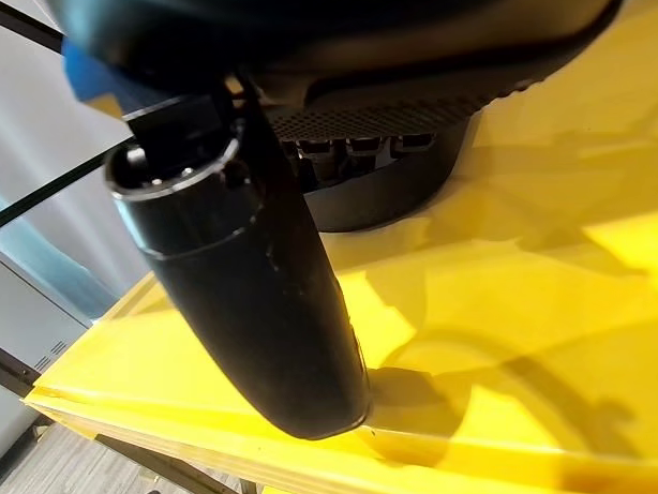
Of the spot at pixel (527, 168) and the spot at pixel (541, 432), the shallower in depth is the spot at pixel (541, 432).
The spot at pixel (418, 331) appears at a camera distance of 136mm.
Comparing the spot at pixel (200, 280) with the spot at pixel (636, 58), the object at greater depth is the spot at pixel (636, 58).
